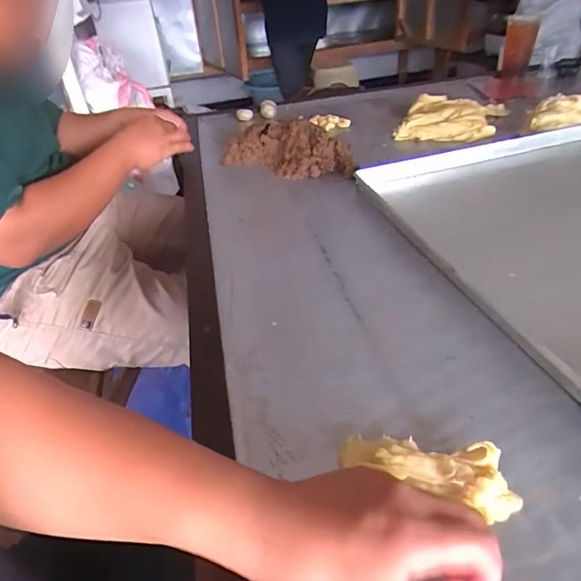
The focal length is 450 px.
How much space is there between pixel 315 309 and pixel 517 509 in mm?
278

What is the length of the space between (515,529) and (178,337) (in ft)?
2.059

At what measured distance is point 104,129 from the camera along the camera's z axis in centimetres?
96.1

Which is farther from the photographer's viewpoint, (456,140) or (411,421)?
(456,140)

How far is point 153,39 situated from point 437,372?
239.9cm

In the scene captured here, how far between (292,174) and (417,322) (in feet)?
1.493

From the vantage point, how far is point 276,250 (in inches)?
25.35

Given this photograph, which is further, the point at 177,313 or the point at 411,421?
the point at 177,313

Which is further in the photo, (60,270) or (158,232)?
(158,232)

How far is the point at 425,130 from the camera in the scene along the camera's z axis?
93.0cm

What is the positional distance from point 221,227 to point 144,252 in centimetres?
36.2

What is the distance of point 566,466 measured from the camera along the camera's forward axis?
35.2cm

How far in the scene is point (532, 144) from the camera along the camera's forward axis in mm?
817

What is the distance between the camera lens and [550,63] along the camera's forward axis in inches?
48.46

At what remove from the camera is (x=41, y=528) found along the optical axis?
303 mm

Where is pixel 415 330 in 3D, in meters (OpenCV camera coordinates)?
(0.133, 0.042, 0.485)

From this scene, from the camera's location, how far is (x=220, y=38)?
2.326 metres

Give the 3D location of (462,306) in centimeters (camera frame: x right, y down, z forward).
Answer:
(19.3, 1.8, 50.9)

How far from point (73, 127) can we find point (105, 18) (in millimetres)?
1492

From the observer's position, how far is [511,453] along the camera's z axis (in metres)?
0.364

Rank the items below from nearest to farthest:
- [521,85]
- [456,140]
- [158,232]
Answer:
[456,140] → [158,232] → [521,85]

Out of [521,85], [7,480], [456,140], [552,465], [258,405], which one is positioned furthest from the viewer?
[521,85]

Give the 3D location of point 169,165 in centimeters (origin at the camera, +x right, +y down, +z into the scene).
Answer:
(-60.3, -62.7, 226.4)
